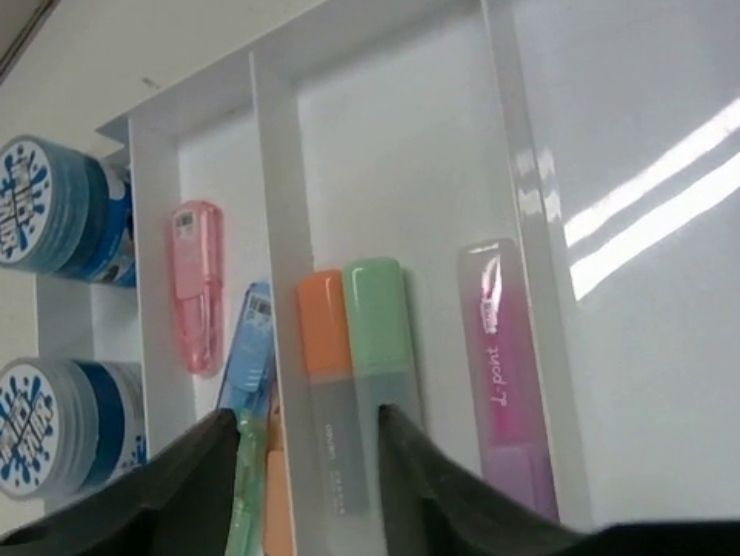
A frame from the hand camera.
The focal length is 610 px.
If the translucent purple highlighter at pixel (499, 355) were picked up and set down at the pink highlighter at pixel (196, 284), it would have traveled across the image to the left.
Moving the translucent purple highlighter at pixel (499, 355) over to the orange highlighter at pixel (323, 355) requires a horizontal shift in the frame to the left.
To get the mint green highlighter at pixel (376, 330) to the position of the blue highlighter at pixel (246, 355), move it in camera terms 55mm left, 10mm down and 37mm forward.
